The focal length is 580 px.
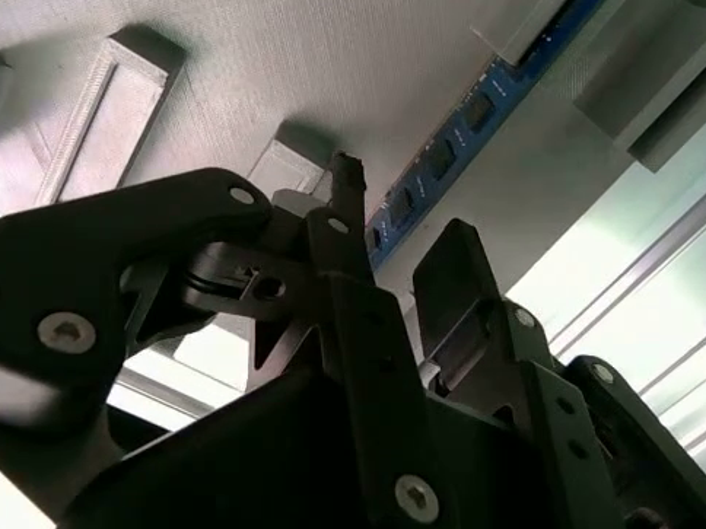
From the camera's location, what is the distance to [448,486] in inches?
2.80

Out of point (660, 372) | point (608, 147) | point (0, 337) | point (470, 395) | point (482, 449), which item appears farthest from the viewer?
point (660, 372)

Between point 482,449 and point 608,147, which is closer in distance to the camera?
point 482,449

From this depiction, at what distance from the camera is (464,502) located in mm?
76

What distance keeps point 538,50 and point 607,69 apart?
3.3cm

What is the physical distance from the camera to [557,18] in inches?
4.87

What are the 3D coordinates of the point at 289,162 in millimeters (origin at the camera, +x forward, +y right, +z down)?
(154, -17, -27)

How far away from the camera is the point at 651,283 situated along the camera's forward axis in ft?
0.631

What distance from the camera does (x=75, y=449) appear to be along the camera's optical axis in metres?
0.068

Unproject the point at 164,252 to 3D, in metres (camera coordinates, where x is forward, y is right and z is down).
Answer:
(0.092, -0.030, -0.002)

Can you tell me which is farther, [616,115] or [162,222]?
[616,115]

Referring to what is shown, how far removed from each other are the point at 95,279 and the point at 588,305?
16.7 cm

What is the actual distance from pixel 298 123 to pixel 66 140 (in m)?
0.062

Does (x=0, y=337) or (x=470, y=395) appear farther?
(x=470, y=395)

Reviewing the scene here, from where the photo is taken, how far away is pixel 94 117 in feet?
0.492

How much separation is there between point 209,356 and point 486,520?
0.156 m

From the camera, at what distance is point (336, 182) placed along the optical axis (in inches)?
5.51

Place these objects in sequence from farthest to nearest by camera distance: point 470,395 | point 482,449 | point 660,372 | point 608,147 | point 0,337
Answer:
point 660,372
point 608,147
point 470,395
point 482,449
point 0,337

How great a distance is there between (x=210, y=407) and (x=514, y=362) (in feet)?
0.508

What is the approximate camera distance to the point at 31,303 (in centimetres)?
7.0

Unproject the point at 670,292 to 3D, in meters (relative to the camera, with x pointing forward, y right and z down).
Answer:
(0.194, 0.107, 0.009)

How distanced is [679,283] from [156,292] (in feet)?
0.561

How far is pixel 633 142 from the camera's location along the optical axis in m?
0.142
